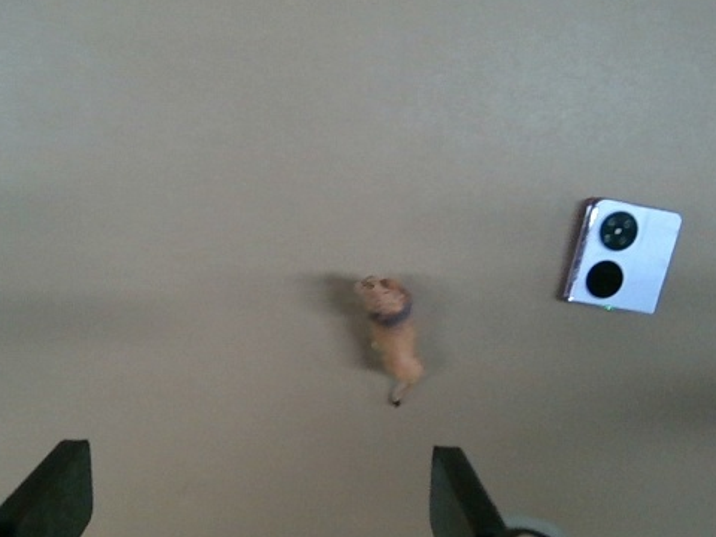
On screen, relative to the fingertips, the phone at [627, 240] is higher.
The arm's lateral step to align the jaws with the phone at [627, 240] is 26.7 centimetres right.
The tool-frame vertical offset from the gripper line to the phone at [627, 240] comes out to 5.3 centimetres up.
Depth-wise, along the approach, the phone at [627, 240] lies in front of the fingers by 29.2 centimetres.
